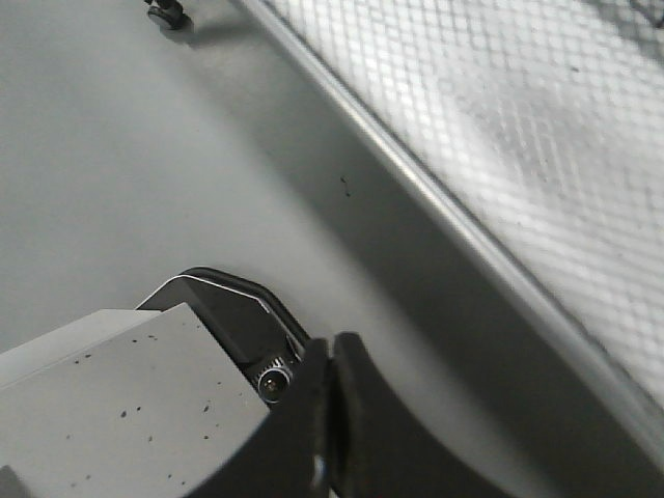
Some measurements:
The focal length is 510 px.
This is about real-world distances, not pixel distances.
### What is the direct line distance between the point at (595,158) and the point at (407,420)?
approx 17.0 cm

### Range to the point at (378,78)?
The depth is 22.6 cm.

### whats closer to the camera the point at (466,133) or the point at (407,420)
Looks like the point at (407,420).

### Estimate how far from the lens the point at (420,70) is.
The camera is 22.4 cm from the point at (420,70).

